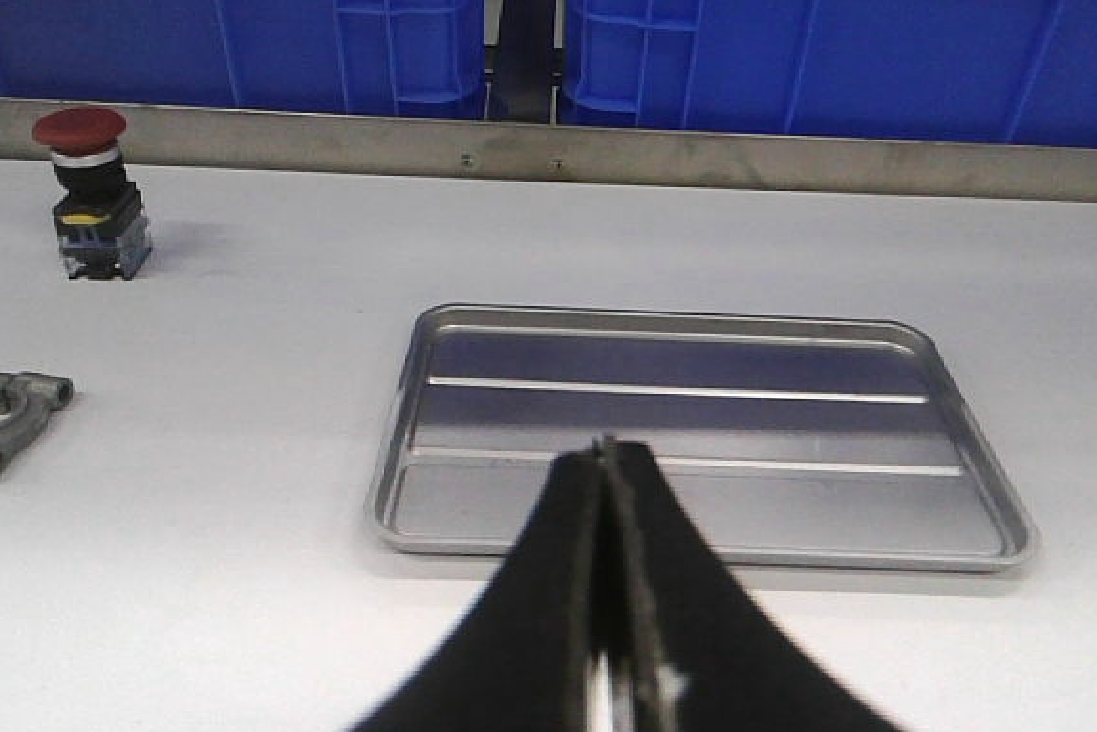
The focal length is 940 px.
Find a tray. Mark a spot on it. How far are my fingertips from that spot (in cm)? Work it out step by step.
Where the fingertips would meet: at (610, 519), depth ≈ 11.7 cm
Tray: at (818, 444), depth ≈ 37.9 cm
Forward = object depth - fingertip depth = 37.9 - 11.7 = 26.2 cm
Right of the fingertips ≈ 9.0 cm
Down from the fingertips ≈ 4.2 cm
Straight-line distance = √(forward² + right² + down²) = √(26.2² + 9.0² + 4.2²) = 28.0 cm
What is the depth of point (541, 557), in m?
0.087
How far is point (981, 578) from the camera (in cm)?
32.7
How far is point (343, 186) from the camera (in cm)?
55.7
